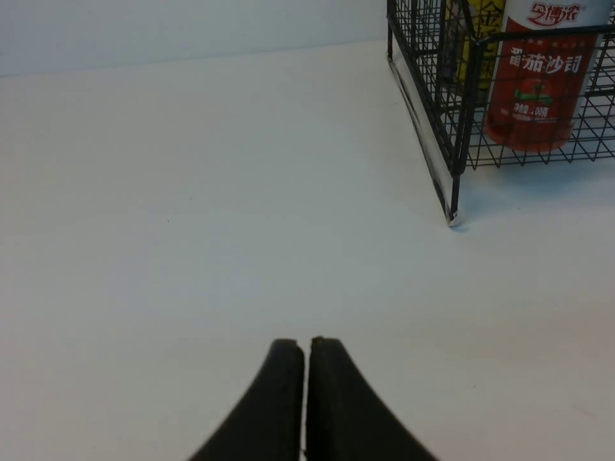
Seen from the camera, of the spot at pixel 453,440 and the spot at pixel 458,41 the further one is the spot at pixel 458,41.
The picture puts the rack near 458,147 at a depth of 312 mm.
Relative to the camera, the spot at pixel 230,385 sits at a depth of 272 mm.
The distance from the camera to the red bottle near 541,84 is 300 mm.
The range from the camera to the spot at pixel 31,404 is 269 mm.
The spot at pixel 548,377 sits 268 mm from the camera.
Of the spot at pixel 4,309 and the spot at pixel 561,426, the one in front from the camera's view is the spot at pixel 561,426.
